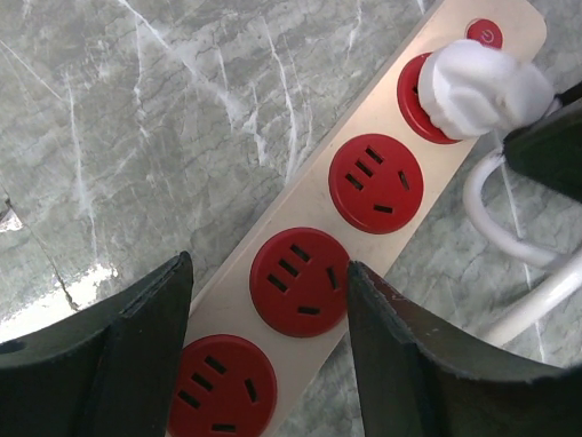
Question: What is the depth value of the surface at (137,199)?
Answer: 169 millimetres

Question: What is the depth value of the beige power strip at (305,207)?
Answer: 156 millimetres

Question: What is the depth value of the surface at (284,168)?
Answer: 186 millimetres

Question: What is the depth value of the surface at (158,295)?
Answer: 110 millimetres

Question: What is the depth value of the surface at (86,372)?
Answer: 71 millimetres

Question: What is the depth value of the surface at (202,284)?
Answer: 172 millimetres

